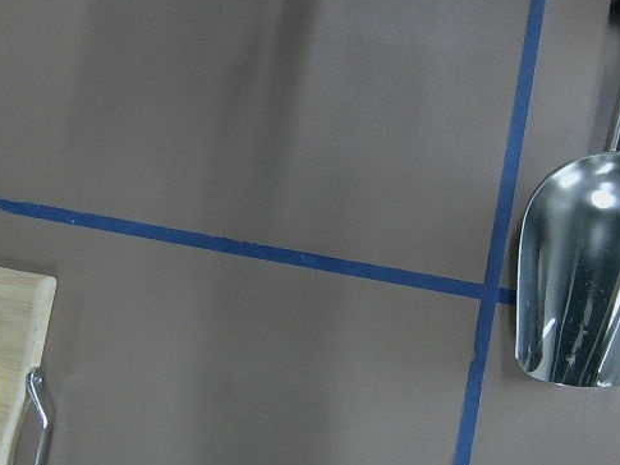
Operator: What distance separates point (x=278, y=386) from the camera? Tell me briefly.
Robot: Its depth is about 15.5 inches.
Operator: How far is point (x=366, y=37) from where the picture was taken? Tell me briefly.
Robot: Maybe 16.0 inches.
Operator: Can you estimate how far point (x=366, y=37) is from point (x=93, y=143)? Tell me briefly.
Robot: My estimate is 8.0 inches.
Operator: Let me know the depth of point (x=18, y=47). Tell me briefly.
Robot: 16.8 inches.
